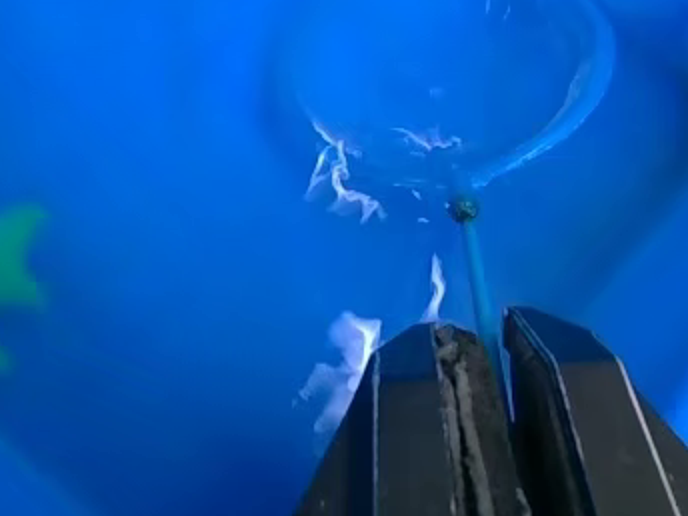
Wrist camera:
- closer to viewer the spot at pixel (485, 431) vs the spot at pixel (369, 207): the spot at pixel (485, 431)
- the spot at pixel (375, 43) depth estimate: 18.5 cm
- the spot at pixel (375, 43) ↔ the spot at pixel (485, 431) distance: 13.4 cm
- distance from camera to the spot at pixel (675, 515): 5.7 cm
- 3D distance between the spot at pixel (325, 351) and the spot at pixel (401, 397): 9.0 cm
